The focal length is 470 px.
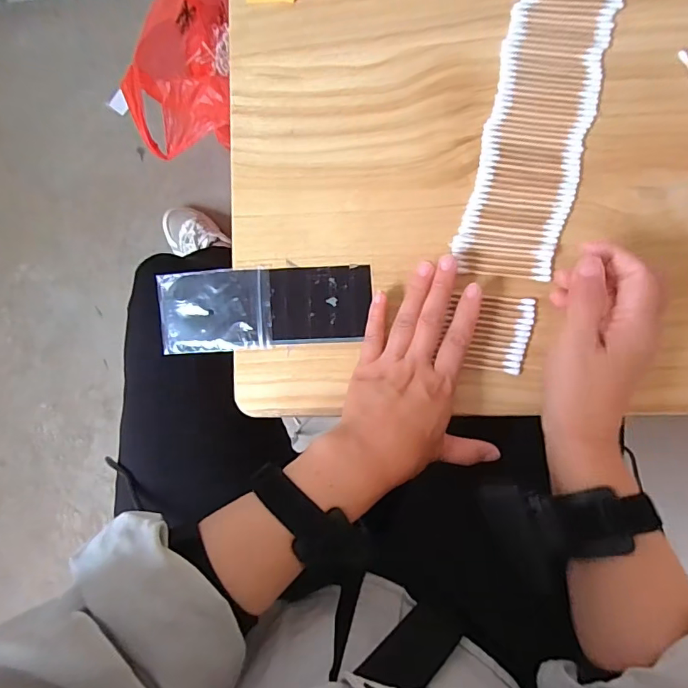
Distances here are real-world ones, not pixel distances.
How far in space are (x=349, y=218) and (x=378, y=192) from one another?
3.1cm

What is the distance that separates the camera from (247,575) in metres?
0.249

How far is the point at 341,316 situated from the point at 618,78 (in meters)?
0.269

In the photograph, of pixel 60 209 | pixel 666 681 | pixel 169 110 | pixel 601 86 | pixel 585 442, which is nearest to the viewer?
pixel 666 681

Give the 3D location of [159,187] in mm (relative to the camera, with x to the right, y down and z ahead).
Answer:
(-388, -326, 970)

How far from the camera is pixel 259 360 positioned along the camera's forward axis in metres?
0.377

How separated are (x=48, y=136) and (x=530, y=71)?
1.015 m

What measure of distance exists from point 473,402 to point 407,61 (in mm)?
274

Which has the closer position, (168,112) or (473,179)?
(473,179)

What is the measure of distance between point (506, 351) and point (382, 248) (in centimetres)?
12.3

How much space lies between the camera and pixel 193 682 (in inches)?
8.39

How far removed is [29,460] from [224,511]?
0.974 meters

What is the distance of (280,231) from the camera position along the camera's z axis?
1.254ft

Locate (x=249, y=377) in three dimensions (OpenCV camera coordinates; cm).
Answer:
(-7.8, 2.8, 37.8)

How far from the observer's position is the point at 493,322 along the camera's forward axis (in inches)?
14.32

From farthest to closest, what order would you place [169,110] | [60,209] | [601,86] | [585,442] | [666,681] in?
[60,209], [169,110], [601,86], [585,442], [666,681]

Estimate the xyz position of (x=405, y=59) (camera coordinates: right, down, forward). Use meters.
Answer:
(0.047, -0.225, 0.382)

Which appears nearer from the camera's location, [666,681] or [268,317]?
[666,681]

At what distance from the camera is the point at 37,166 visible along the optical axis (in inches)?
37.78

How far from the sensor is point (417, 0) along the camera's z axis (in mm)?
382

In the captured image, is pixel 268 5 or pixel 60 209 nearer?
pixel 268 5

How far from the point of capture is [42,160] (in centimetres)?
96.5

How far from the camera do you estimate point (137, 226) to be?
95.6cm
